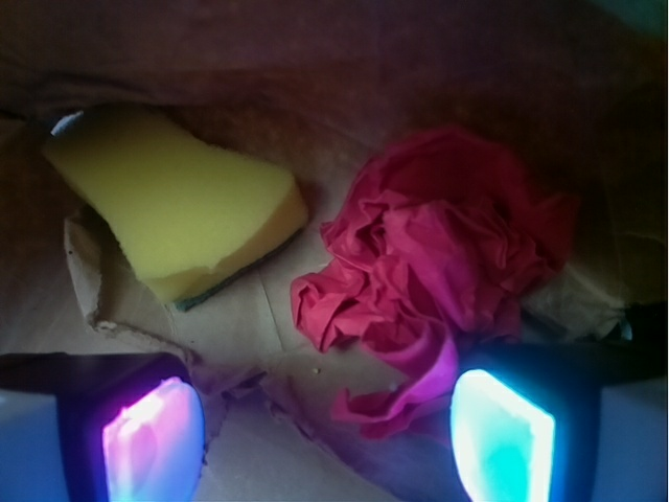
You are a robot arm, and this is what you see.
Give me the depth of the surface at (303, 384).
A) 5.0 centimetres
B) 8.7 centimetres
B

4 centimetres: is the surface at (93, 250) farther than that from the camera?
A) Yes
B) No
A

what is distance of the surface at (180, 105) to the camera
A) 8.6 centimetres
B) 6.2 centimetres
C) 4.4 centimetres
A

The surface at (279, 477) and the surface at (235, 88): distance?
A) 9.6 centimetres
B) 21.1 centimetres
C) 14.2 centimetres
A

Can you tell if the surface at (257, 480) is more than 5 centimetres away from the camera?
A) Yes
B) No
A

what is distance of the surface at (235, 88) to the camera
A) 8.2 centimetres
B) 12.3 centimetres
A

